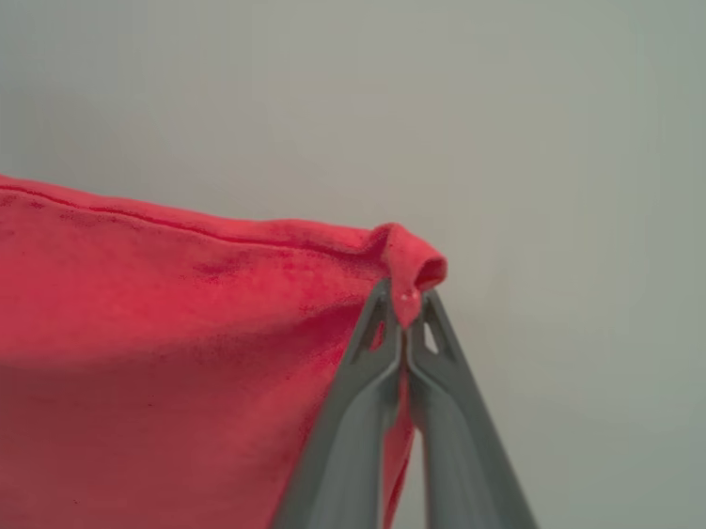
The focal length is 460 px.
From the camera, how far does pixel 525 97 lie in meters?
0.253

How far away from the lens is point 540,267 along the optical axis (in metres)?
0.256

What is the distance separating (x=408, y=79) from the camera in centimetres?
26.0

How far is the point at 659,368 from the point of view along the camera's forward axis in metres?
0.276

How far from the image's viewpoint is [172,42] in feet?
1.036

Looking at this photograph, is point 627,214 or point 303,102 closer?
point 627,214

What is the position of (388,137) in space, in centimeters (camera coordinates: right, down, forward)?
(2.0, -7.1, 25.6)

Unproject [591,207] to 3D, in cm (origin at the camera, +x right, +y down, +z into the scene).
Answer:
(12.6, -3.0, 23.4)

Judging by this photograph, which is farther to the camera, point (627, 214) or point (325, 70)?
point (325, 70)

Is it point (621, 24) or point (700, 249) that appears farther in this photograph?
point (621, 24)

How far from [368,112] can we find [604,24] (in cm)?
14.9

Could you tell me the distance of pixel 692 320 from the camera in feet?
0.785

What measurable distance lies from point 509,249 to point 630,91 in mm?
114

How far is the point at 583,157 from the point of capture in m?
0.241

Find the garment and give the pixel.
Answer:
[97, 347]

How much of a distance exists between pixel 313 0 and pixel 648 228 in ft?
0.760

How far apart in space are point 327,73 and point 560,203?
152 millimetres

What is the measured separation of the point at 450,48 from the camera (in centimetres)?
26.5
